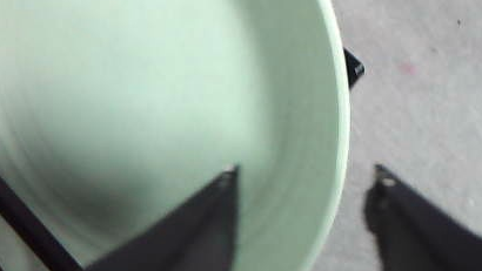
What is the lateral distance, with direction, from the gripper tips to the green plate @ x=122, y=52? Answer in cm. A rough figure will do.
About 7 cm to the left, I think.

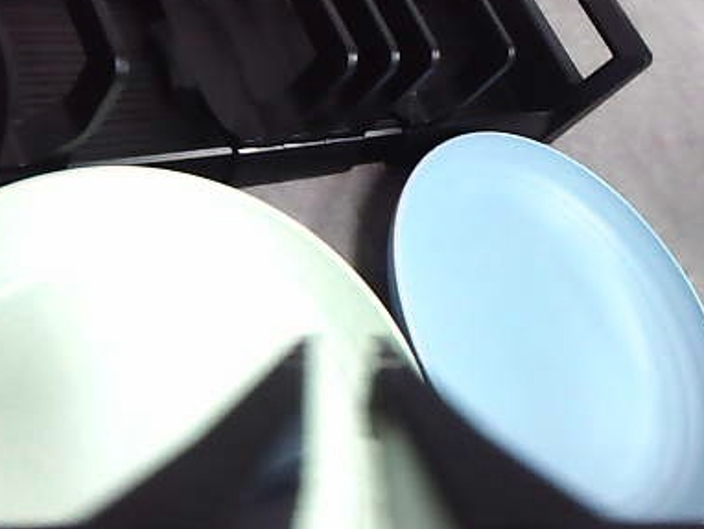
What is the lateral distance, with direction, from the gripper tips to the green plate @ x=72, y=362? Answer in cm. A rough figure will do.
About 9 cm to the left, I think.

